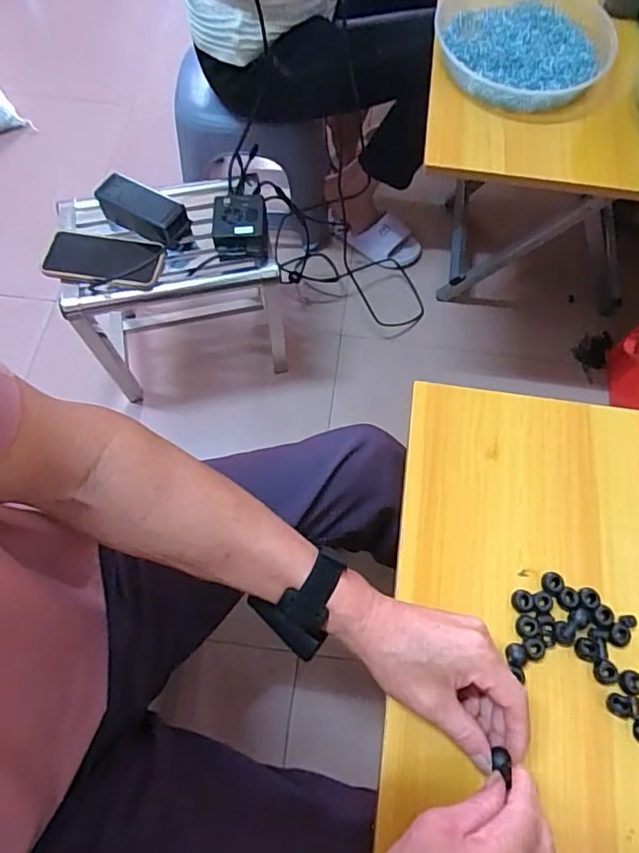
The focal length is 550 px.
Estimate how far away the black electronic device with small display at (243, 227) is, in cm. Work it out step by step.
Edges: (240, 193), (240, 259)
True size ≈ 9.7 cm
Apparent size = 259 − 193 = 66 px
Depth = focal length × true size ÷ apparent size = 550 × 9.7 ÷ 66 = 80.8 cm
